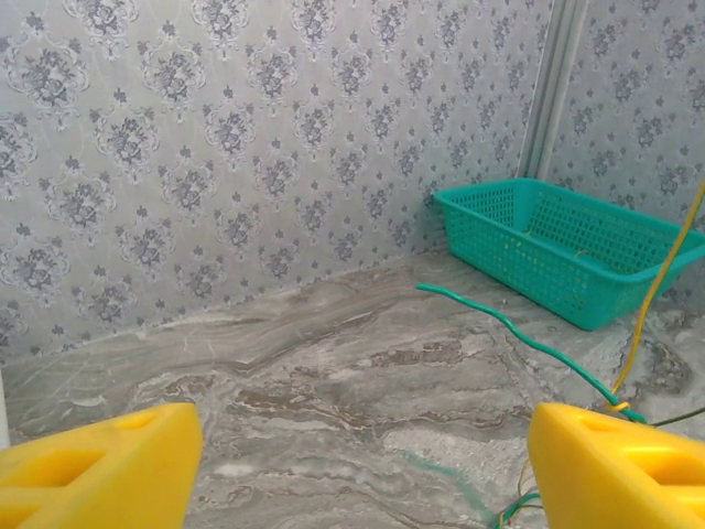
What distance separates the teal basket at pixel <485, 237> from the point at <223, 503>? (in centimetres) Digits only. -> 50.0
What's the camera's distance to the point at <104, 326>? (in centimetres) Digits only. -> 53.9
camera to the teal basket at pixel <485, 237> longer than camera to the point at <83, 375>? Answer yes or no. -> yes
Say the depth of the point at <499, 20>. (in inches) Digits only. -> 27.3
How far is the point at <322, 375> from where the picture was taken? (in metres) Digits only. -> 0.484
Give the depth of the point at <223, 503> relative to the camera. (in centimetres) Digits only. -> 34.6
